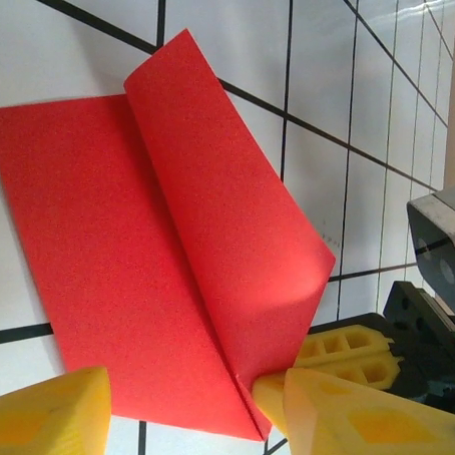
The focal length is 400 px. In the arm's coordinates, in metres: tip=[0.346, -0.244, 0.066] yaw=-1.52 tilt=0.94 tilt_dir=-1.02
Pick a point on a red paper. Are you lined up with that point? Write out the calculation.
Red paper: pixel (178, 266)
Going straight down, the gripper lands at: (66, 341)
Offset right in the image ≈ 0.049 m
Offset up in the image ≈ 0.021 m
Image right, in the arm's axes = (cos(yaw), sin(yaw)) = (cos(-1.52), sin(-1.52)) = (0.051, -0.999)
Image up, in the arm's axes = (-sin(yaw), cos(yaw)) = (0.999, 0.051)
Move = offset right × image right + offset up × image up = 0.049 × (0.051, -0.999) + 0.021 × (0.999, 0.051) = (0.023, -0.048) m
Target = tip + move = (0.346, -0.244) + (0.023, -0.048) = (0.369, -0.292) m
Length of the move = √(0.023² + (-0.048)²) = 0.053 m
Lined up (within 0.02 m)? 0.053 ≥ 0.02, so no
